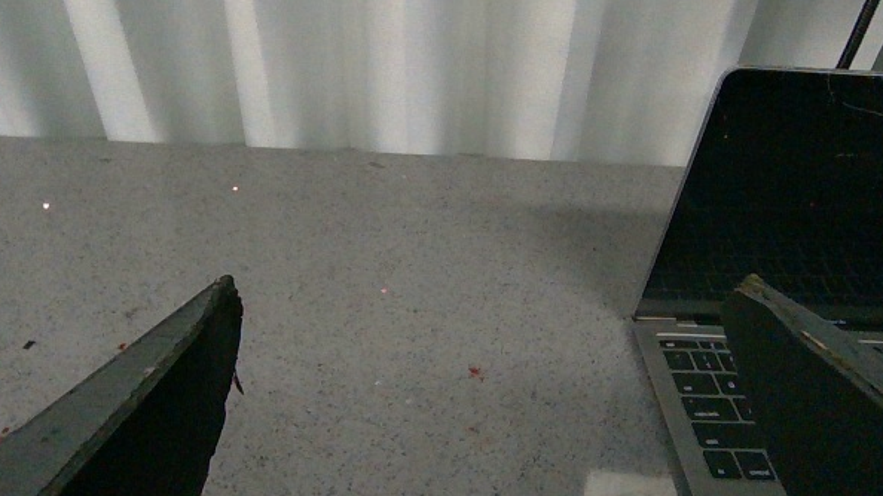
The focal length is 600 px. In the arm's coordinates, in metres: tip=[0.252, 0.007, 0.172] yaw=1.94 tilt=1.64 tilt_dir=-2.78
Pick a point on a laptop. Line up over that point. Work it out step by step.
Laptop: pixel (764, 254)
Spot straight below the gripper: below the image
Offset right in the image ≈ 0.223 m
Offset up in the image ≈ 0.249 m
Image right, in the arm's axes = (cos(yaw), sin(yaw)) = (cos(1.94), sin(1.94)) = (-0.361, 0.933)
Image up, in the arm's axes = (-sin(yaw), cos(yaw)) = (-0.933, -0.361)
Move = offset right * image right + offset up * image up = 0.223 * (-0.361, 0.933) + 0.249 * (-0.933, -0.361) = (-0.313, 0.118) m
Goal = tip + move = (0.252, 0.007) + (-0.313, 0.118) = (-0.061, 0.125) m
Length of the move = sqrt((-0.313)^2 + 0.118^2) = 0.335 m
Lined up already (within 0.02 m)? 0.335 >= 0.02, so no
